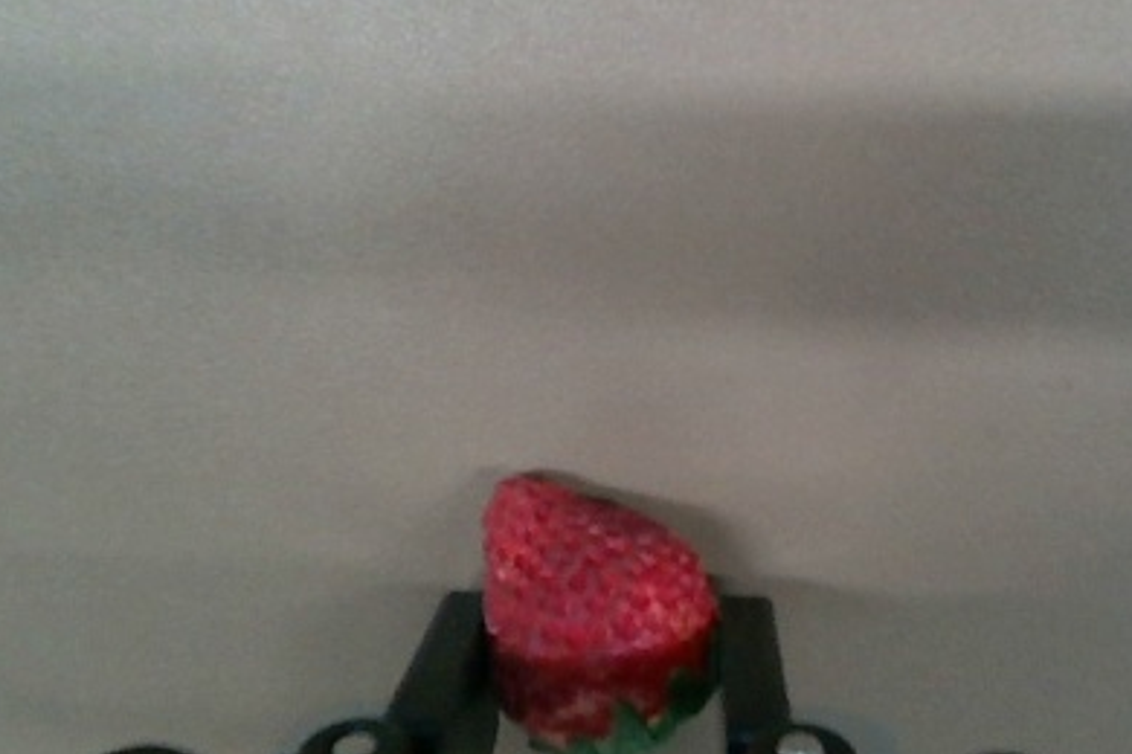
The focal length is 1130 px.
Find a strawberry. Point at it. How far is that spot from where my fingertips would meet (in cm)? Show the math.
Where the fingertips would meet: at (612, 662), depth ~ 16.4 cm
Strawberry: at (599, 595), depth ~ 14.0 cm
Ahead = object depth - fingertip depth = 14.0 - 16.4 = -2.4 cm
Right of the fingertips ~ 0.0 cm
Down from the fingertips ~ -1.7 cm
Straight-line distance = sqrt(ahead**2 + right**2 + down**2) = sqrt((-2.4)**2 + 0.0**2 + (-1.7)**2) = 2.9 cm
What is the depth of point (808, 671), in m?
0.16
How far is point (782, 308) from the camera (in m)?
0.15
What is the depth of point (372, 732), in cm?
12.0
